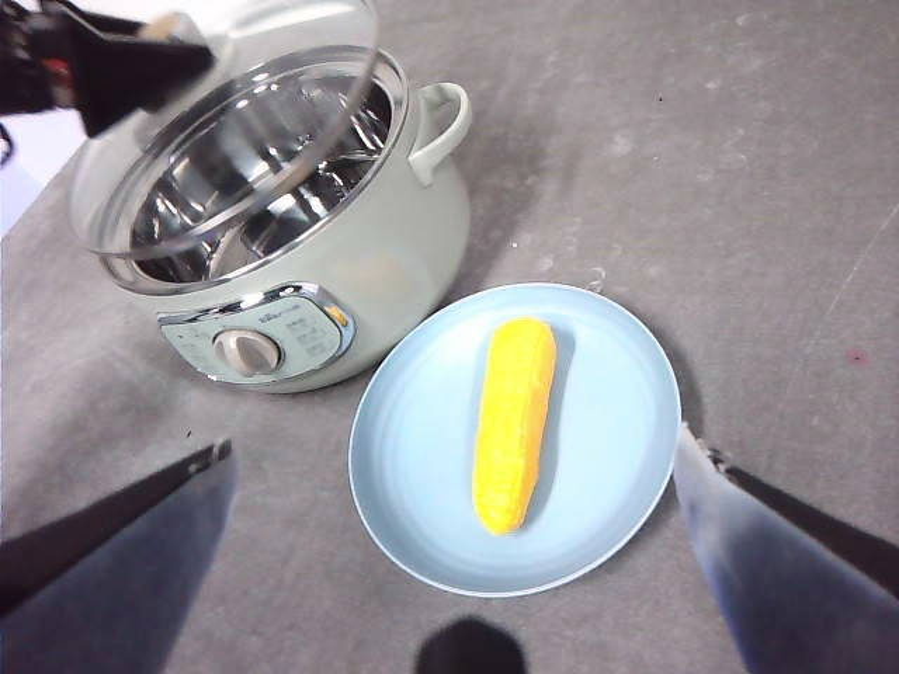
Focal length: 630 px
Would pushing the corn away from the lid send it rightward in this image?
Yes.
If you cut the picture in two and binned the half without the lid, which half, left or right, did you bin?
Right.
Turning the image 90 degrees clockwise, in which half would the plate near (613, 420) land, top or bottom?
Bottom.
If the camera pans left, does the plate near (613, 420) leave the frame earlier or later than whatever is at the centre right now?
Earlier.
